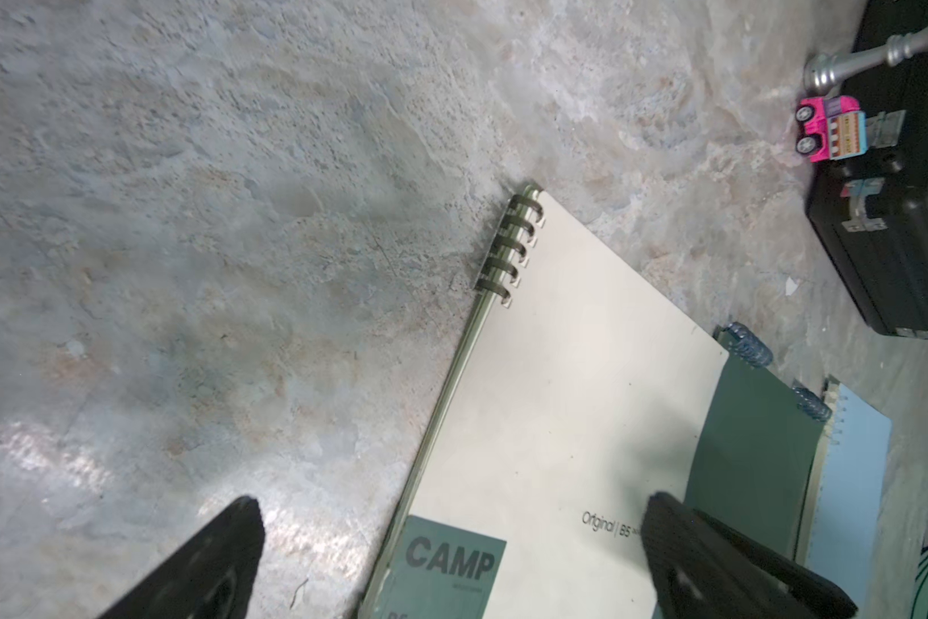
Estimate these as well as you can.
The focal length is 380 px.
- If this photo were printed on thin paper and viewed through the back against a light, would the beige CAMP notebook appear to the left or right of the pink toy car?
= right
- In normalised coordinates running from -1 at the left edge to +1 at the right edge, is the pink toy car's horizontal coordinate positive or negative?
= positive
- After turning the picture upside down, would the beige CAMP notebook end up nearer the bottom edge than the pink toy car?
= no
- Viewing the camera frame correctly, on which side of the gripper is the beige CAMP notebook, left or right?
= right
